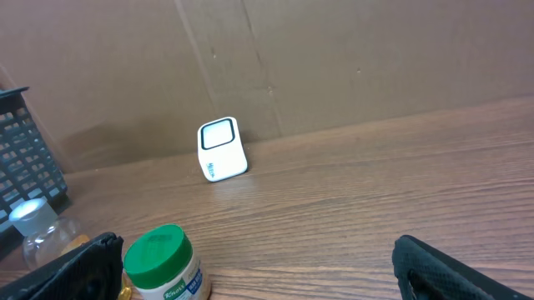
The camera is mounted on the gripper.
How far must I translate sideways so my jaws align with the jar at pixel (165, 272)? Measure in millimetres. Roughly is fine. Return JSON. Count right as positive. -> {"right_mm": -95}
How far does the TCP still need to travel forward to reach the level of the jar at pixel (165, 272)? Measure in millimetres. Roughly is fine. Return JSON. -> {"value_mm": 111}
